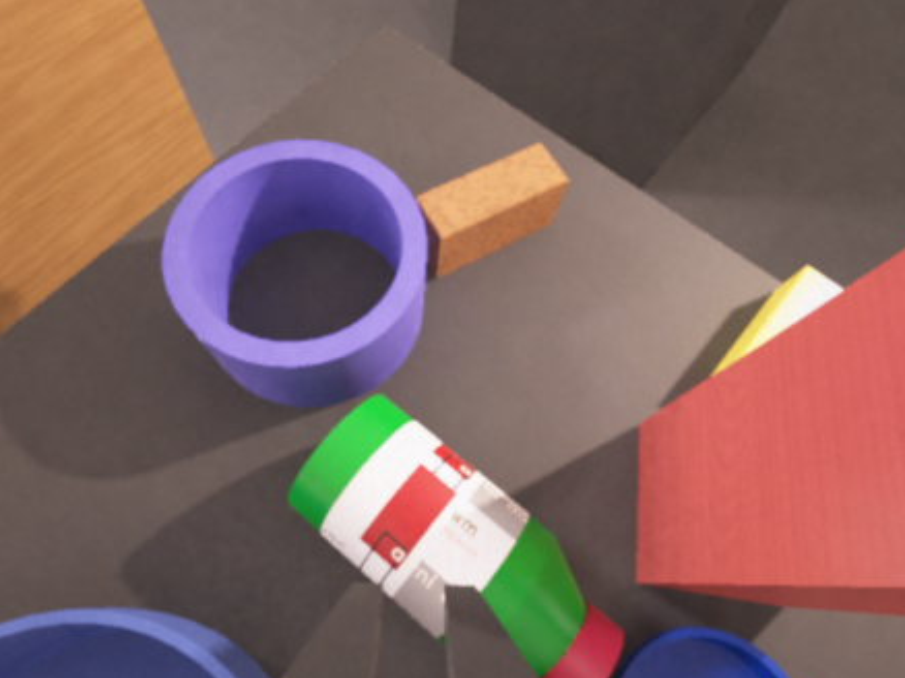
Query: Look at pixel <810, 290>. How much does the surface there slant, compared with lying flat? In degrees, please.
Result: 0
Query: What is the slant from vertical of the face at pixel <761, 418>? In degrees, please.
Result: 0
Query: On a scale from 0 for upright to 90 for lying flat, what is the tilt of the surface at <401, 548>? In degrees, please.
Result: 61
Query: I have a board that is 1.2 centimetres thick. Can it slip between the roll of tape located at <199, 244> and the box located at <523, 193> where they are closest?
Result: no
